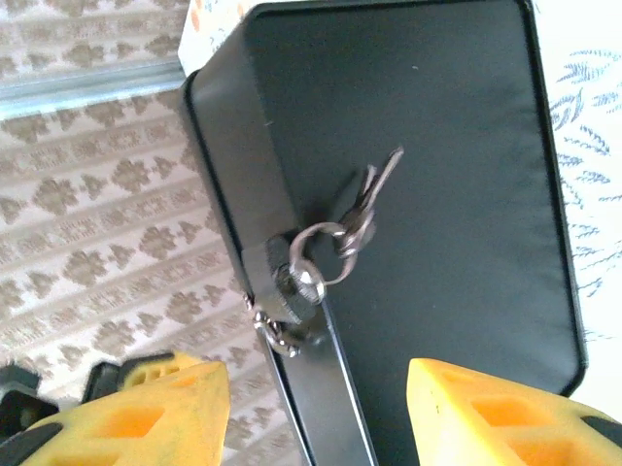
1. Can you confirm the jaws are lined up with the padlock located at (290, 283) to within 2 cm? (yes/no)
Yes.
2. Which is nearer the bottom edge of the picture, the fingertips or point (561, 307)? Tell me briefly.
The fingertips are closer to the bottom edge than point (561, 307).
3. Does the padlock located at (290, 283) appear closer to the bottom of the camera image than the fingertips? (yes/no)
No.
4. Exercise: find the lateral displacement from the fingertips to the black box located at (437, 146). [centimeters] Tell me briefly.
Roughly 5.5 cm right.
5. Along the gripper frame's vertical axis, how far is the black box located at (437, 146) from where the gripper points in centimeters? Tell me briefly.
It's 3.5 cm up.
